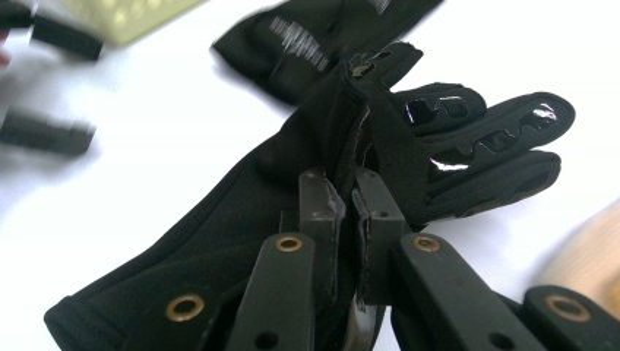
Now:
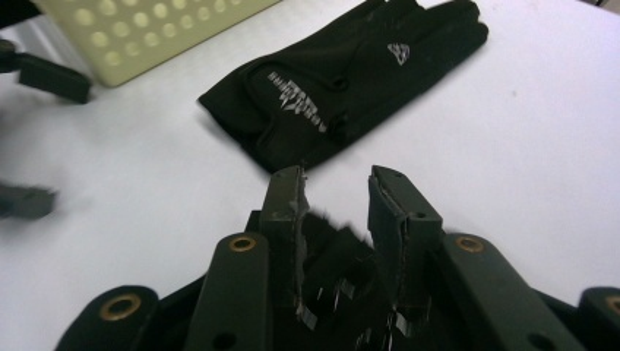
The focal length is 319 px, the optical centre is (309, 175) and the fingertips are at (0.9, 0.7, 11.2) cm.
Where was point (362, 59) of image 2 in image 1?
[349, 9]
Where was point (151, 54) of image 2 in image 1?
[150, 16]
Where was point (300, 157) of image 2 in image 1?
[308, 87]
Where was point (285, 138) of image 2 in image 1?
[293, 73]
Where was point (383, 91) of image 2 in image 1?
[371, 32]
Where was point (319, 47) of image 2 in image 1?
[310, 1]
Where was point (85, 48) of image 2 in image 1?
[96, 10]
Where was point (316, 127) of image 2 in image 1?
[315, 67]
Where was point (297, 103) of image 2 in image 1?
[297, 47]
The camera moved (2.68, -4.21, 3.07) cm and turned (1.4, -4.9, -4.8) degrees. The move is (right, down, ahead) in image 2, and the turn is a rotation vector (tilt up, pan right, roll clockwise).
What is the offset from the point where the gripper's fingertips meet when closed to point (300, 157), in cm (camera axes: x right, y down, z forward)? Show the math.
Same point in image 1: (308, 87)
Lens distortion: small
Corrected for the turn = (308, 87) rotated by (-1.4, 4.9, 4.8) degrees = (342, 96)
Parallax in y = 96 - 157 = -61 px
Pixels from centre = 96 - 175 = -79 px
Depth = (focal length · move down - pixels from centre · move ahead) / parallax = (319 · (-4.21) - (-79) · 3.07) / (-61) = (-1342.99 - (-242.53)) / (-61) = -1100.46 / (-61) = 18.0 cm
Right of the camera = (x - centre x) · depth / focal length = (300 - 309) · 18.0 / 319 = -0.5 cm
Down from the camera = (y - centre y) · depth / focal length = (157 - 175) · 18.0 / 319 = -1.0 cm
From the fingertips = (right, down, depth) - fingertips = (-0.5, -1.0, 18.0) - (0.9, 0.7, 11.2) = (-1.4, -1.7, 6.8) cm
If I closed now, would that point be between the fingertips? no
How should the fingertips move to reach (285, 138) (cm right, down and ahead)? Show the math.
Same point in image 1: (293, 73)
Lens distortion: small
Corrected for the turn = (293, 73) rotated by (-1.4, 4.9, 4.8) degrees = (328, 82)
Parallax in y = 82 - 138 = -56 px
Pixels from centre = 82 - 175 = -93 px
Depth = (focal length · move down - pixels from centre · move ahead) / parallax = (319 · (-4.21) - (-93) · 3.07) / (-56) = (-1342.99 - (-285.51)) / (-56) = -1057.48 / (-56) = 18.9 cm
Right of the camera = (x - centre x) · depth / focal length = (285 - 309) · 18.9 / 319 = -1.4 cm
Down from the camera = (y - centre y) · depth / focal length = (138 - 175) · 18.9 / 319 = -2.2 cm
From the fingertips = (right, down, depth) - fingertips = (-1.4, -2.2, 18.9) - (0.9, 0.7, 11.2) = (-2.3, -2.9, 7.7) cm
If I closed now, would that point be between the fingertips? no
